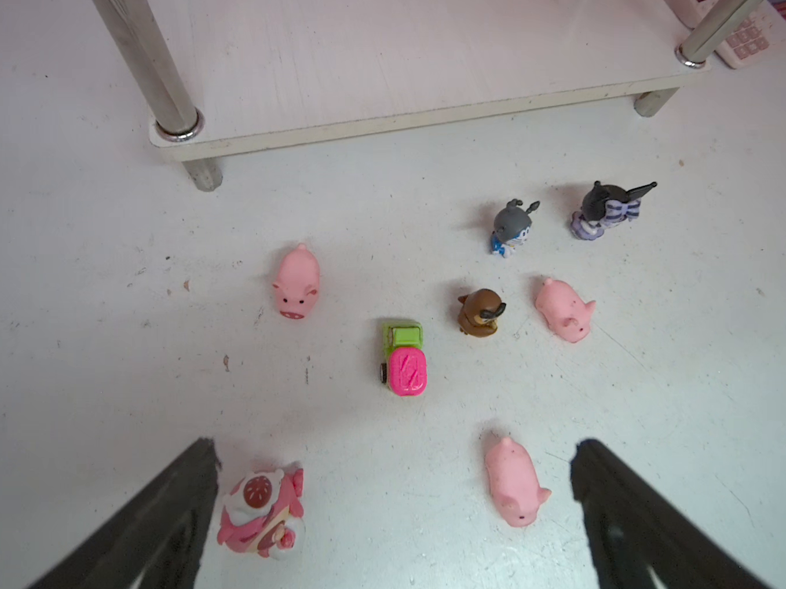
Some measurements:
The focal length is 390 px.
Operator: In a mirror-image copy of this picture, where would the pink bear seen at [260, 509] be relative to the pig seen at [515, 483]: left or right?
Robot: right
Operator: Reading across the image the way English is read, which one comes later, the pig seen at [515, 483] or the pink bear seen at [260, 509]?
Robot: the pig
